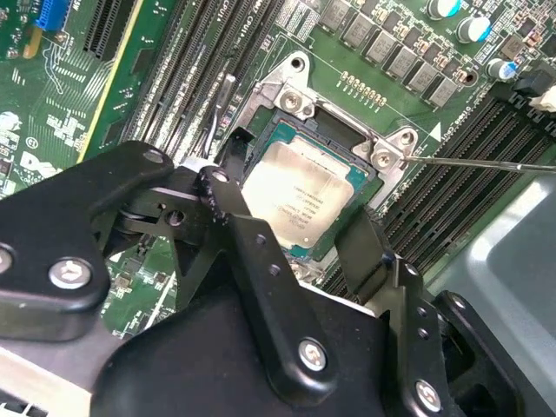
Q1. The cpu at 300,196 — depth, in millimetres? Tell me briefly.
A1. Along the camera's viewing axis, the cpu at 300,196 is 154 millimetres out.

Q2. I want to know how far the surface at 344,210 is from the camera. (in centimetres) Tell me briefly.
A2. The surface at 344,210 appears at a camera distance of 16.4 centimetres.

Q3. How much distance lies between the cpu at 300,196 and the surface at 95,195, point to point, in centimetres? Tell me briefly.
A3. Between the cpu at 300,196 and the surface at 95,195, the distance is 9.2 centimetres.

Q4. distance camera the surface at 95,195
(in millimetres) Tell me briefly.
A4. The camera is separated from the surface at 95,195 by 79 millimetres.

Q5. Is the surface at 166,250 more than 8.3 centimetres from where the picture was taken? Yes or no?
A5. Yes.

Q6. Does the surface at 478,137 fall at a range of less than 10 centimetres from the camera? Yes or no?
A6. No.

